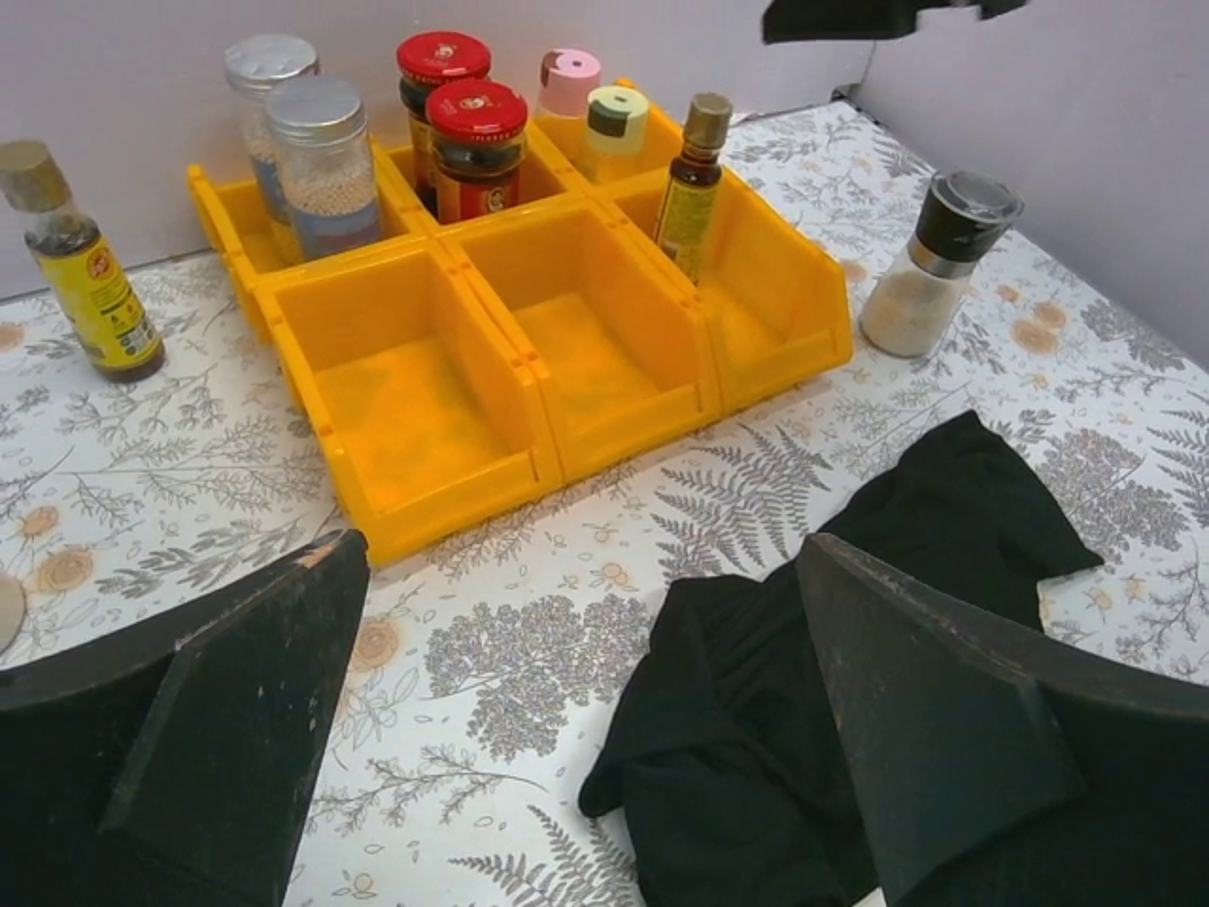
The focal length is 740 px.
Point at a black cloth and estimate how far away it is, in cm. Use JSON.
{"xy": [720, 760], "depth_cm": 33.7}
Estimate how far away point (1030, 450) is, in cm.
53.8
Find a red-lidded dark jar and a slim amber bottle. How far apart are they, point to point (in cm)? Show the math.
Red-lidded dark jar: at (476, 114), depth ≈ 47.1 cm
Slim amber bottle: at (694, 174), depth ≈ 50.7 cm
Gap in the image plane ≈ 14.6 cm
Depth gap = 50.7 − 47.1 = 3.6 cm
Distance = √(gap in the image plane² + depth gap²) = √(14.6² + 3.6²) = 15.0 cm
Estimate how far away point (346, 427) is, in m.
0.479
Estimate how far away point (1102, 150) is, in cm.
66.6
